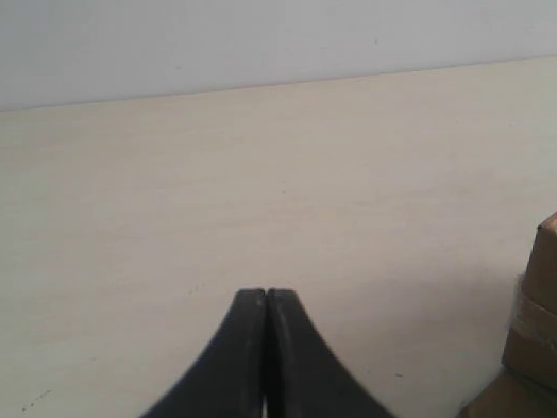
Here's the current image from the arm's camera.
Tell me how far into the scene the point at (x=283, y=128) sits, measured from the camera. Depth: 575 millimeters.
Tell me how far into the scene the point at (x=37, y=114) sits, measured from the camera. Depth: 632 millimeters.
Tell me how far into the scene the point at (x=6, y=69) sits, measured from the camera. Depth: 616 millimeters.
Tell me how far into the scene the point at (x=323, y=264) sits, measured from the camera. Depth: 397 millimeters.
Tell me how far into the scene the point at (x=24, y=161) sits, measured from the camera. Depth: 543 millimeters.
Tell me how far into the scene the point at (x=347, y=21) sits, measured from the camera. Depth: 636 millimeters.
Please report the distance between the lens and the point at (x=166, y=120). About 602 millimeters.
